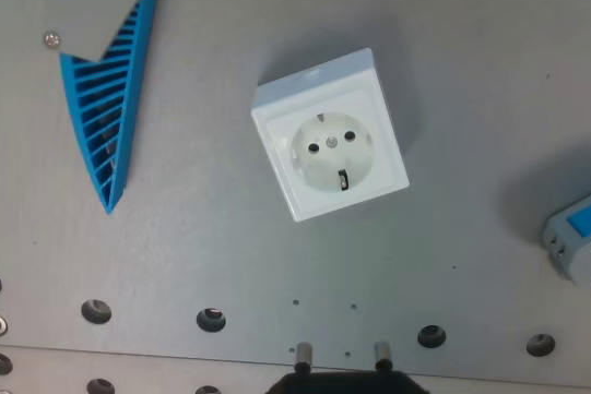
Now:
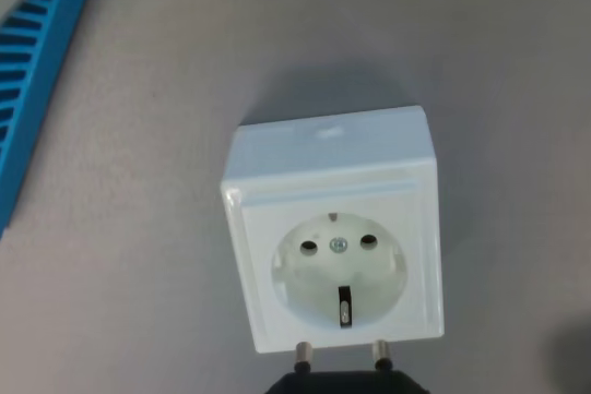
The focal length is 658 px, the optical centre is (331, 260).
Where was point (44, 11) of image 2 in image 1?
[132, 33]
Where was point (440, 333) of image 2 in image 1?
[406, 184]
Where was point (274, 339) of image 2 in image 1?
[303, 208]
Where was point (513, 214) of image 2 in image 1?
[448, 107]
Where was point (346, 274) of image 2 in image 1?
[341, 161]
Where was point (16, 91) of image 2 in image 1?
[124, 84]
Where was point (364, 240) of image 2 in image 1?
[347, 136]
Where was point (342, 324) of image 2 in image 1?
[342, 188]
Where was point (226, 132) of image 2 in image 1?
[250, 92]
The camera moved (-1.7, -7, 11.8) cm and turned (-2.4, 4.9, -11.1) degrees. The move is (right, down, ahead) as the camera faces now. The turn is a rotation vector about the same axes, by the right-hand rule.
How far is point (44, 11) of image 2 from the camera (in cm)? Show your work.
Same point in image 1: (132, 33)
Lens distortion: small
With the camera's turn undone = (132, 33) rotated by (2.4, -4.9, 11.1) degrees = (118, -46)
Parallax in x = 118 - 44 = 74 px
Pixels from centre = 118 - 331 = -213 px
Depth = (focal length * move right - pixels from centre * move ahead) / parallax = (658 * (-1.7) - (-213) * 11.8) / 74 = (-1118.6 - (-2513.4)) / 74 = 1394.8 / 74 = 18.8 cm
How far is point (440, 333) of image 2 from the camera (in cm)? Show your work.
Same point in image 1: (406, 184)
Lens distortion: small
With the camera's turn undone = (406, 184) rotated by (2.4, -4.9, 11.1) degrees = (366, 167)
Parallax in y = 167 - 333 = -166 px
Pixels from centre = 167 - 260 = -93 px
Depth = (focal length * move down - pixels from centre * move ahead) / parallax = (658 * (-7) - (-93) * 11.8) / (-166) = (-4606 - (-1097.4)) / (-166) = -3508.6 / (-166) = 21.1 cm
